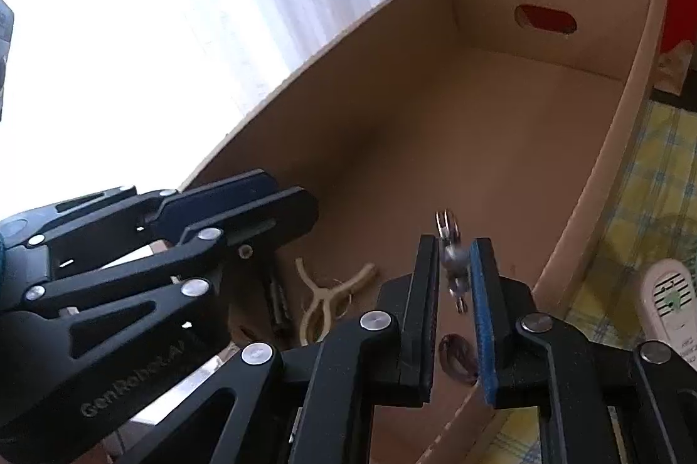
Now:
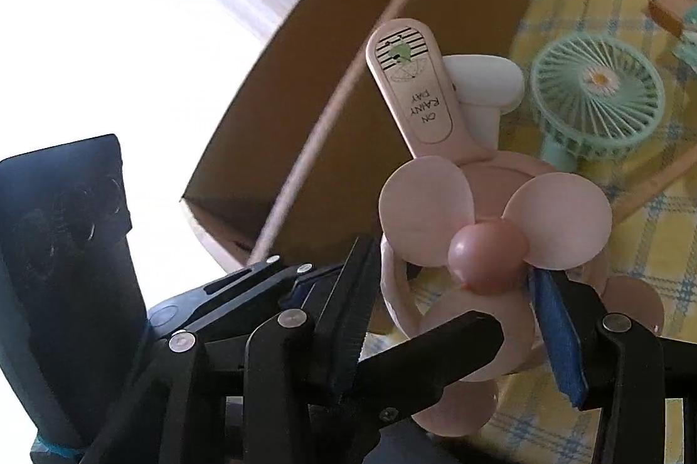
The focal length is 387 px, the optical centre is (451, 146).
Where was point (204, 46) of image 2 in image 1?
[220, 6]
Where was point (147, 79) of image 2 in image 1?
[133, 19]
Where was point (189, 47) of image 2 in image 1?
out of view
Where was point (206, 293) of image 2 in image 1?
moved
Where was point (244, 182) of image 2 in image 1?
hidden
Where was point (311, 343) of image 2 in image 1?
on the gripper
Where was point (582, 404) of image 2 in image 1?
on the gripper
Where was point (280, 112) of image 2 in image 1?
[306, 145]
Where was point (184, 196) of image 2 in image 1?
hidden
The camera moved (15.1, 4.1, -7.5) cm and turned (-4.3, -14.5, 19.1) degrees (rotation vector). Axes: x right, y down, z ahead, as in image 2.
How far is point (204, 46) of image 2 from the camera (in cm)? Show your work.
In image 1: (220, 6)
Lens distortion: too large to triangulate
Depth by eye ~ 42.5 cm
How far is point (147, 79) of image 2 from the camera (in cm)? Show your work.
In image 1: (133, 19)
Lens distortion: too large to triangulate
Depth by eye ~ 37.8 cm
